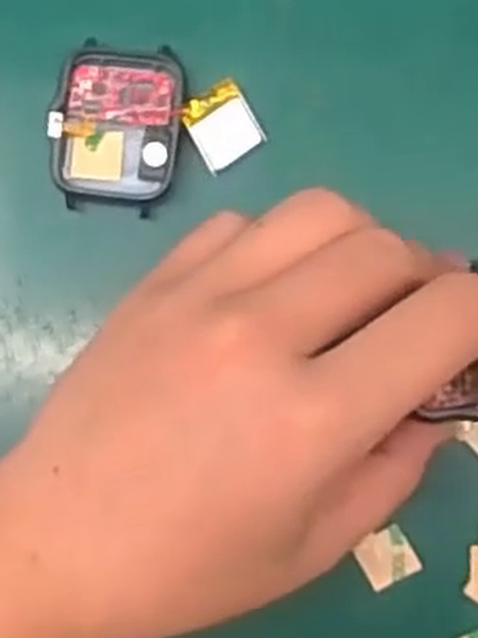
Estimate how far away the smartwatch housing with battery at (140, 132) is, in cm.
30.0
